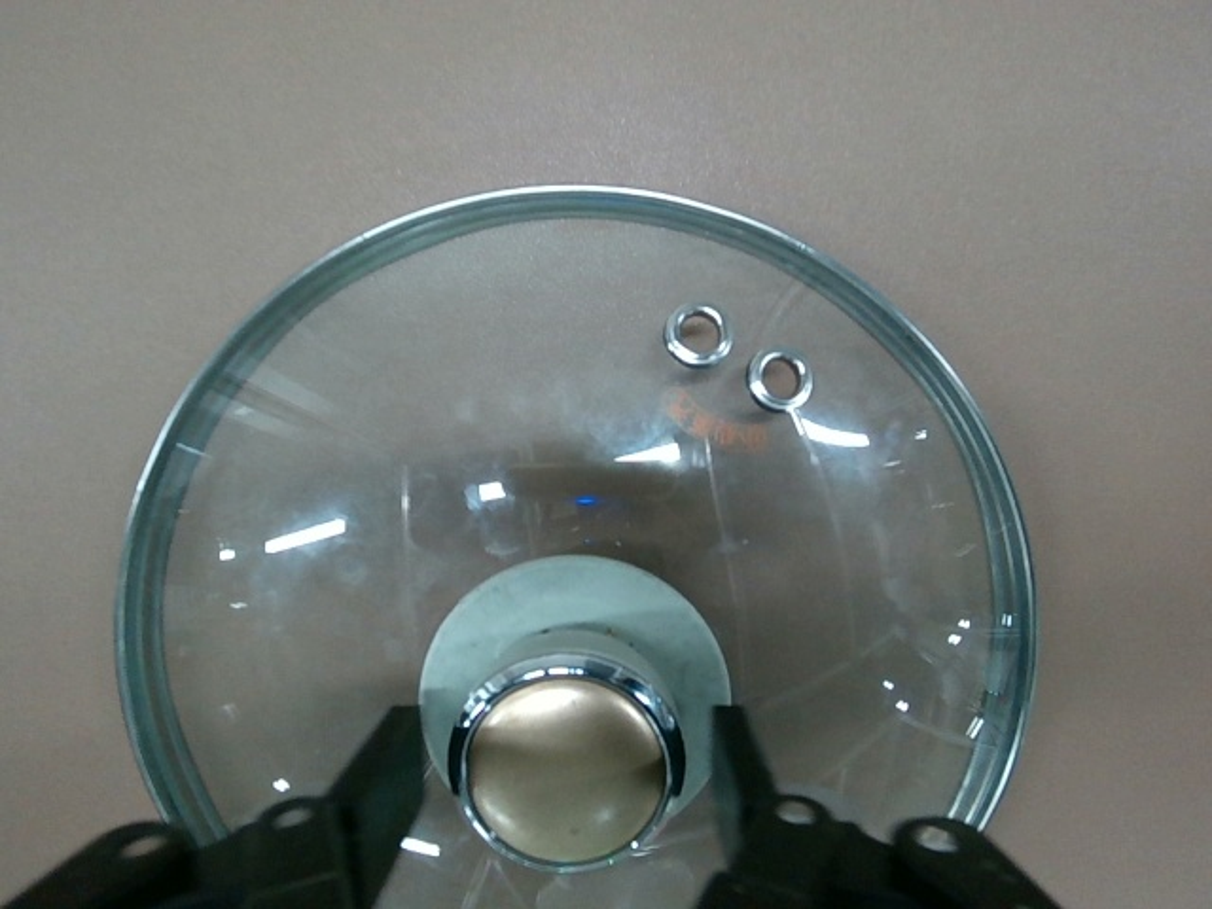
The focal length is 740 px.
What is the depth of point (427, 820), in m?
0.11
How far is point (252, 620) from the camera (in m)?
0.20
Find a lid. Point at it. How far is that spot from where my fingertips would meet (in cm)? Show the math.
Where the fingertips would meet: at (565, 740), depth ≈ 16.4 cm
Lid: at (595, 455), depth ≈ 20.2 cm
Forward = object depth - fingertip depth = 20.2 - 16.4 = 3.8 cm
Right of the fingertips ≈ 0.6 cm
Down from the fingertips ≈ -6.4 cm
Straight-line distance = sqrt(forward^2 + right^2 + down^2) = sqrt(3.8^2 + 0.6^2 + (-6.4)^2) = 7.5 cm
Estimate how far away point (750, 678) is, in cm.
20.9
